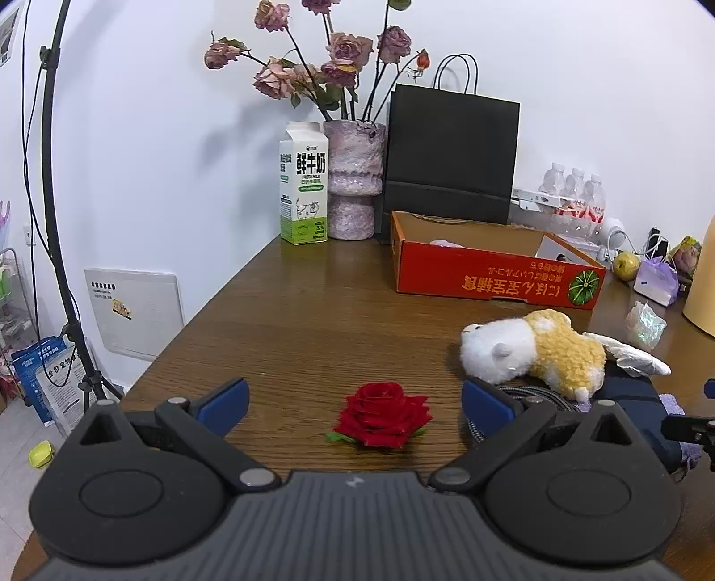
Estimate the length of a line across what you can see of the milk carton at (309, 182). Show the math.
True span ≈ 9.1 cm
Edges: (279, 182), (328, 182)
Span in pixels = 328 - 279 = 49 px
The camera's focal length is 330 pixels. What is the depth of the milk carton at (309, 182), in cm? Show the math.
Depth = focal length * true span / span in pixels = 330 * 9.1 / 49 = 61.3 cm
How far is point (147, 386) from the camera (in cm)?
23.4
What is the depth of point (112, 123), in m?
0.665
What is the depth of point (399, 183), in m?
0.607
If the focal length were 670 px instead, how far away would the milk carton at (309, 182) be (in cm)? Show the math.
Depth = focal length * true span / span in pixels = 670 * 9.1 / 49 = 124.4 cm
